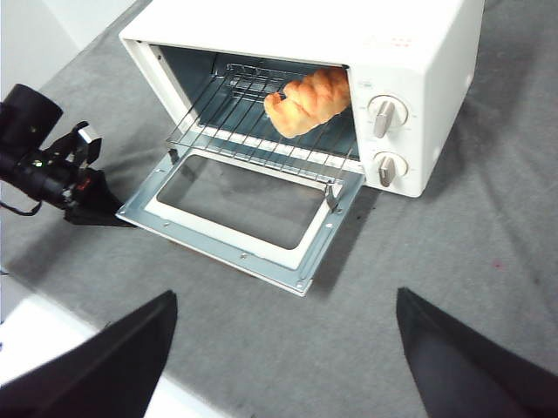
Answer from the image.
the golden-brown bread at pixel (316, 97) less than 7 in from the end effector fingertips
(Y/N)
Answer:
N
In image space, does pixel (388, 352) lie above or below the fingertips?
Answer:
below
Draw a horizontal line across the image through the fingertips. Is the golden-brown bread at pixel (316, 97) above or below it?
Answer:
above
